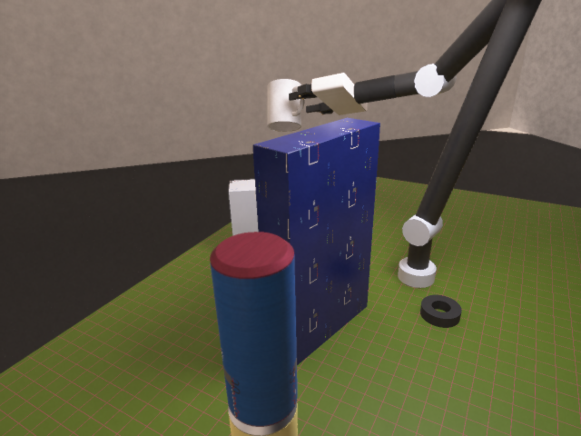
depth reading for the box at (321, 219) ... 555 millimetres
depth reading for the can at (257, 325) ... 248 millimetres
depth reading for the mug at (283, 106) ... 840 millimetres
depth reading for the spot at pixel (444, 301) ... 721 millimetres
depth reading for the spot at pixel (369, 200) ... 638 millimetres
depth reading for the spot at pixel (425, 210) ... 729 millimetres
